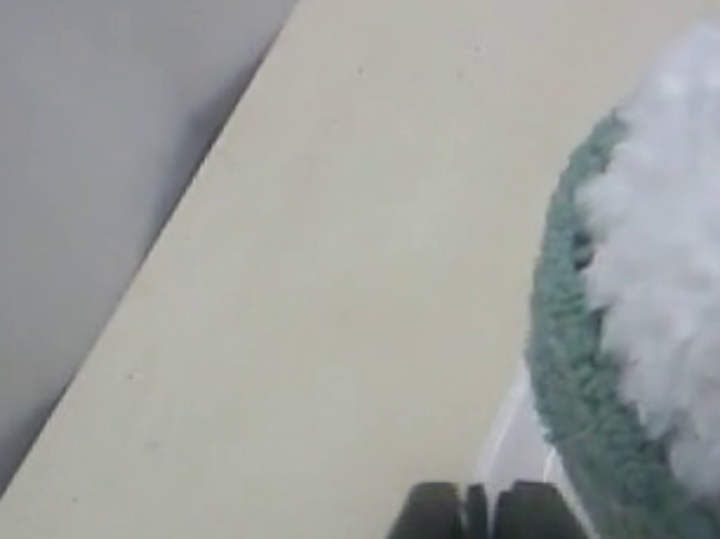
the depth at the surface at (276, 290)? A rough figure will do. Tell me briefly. 17 in.
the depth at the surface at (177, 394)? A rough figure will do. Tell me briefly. 17 in.
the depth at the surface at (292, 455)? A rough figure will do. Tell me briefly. 15 in.
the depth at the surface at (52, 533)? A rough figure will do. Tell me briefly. 16 in.
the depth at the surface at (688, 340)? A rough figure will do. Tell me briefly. 7 in.
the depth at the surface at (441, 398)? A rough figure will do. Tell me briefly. 15 in.
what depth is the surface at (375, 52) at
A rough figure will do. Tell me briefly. It's about 19 in away.
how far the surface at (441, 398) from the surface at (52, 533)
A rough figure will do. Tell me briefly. roughly 6 in
